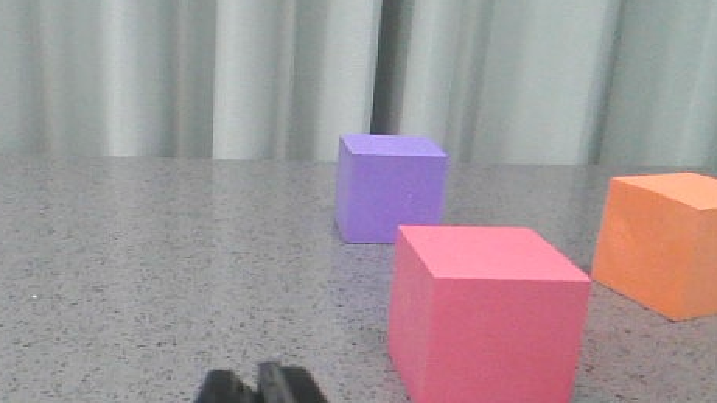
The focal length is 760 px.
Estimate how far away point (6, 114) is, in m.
0.698
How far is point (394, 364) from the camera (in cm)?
34.5
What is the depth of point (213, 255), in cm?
46.8
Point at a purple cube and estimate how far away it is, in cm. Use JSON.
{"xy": [392, 175], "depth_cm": 48.3}
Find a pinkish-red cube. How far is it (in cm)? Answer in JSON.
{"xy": [489, 302], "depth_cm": 28.9}
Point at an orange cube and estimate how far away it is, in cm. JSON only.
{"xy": [672, 252], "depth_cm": 39.9}
